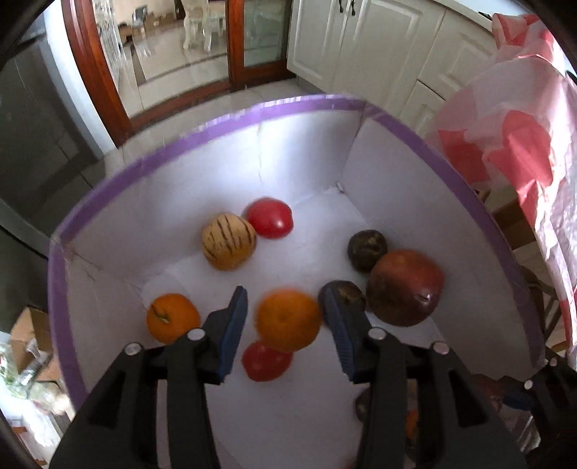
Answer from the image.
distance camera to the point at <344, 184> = 8.8 inches.
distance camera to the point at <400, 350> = 2.5 inches.
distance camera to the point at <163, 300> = 5.7 inches.
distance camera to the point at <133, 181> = 4.0 inches.
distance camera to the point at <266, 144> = 5.7 inches.
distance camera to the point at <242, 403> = 5.6 inches.
